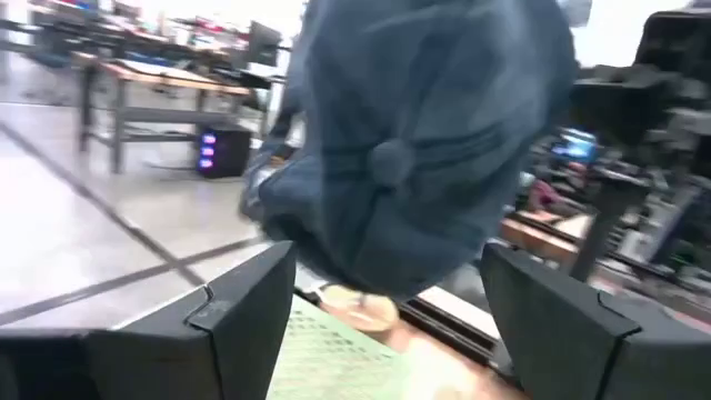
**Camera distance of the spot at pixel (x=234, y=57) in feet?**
12.5

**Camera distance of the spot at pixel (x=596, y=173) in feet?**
2.0

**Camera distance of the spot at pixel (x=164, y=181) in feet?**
10.1

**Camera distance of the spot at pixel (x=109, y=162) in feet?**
10.2

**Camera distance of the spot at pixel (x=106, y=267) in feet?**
6.2

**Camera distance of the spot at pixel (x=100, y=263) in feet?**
6.2

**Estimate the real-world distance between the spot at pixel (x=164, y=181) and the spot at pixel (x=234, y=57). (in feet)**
5.2

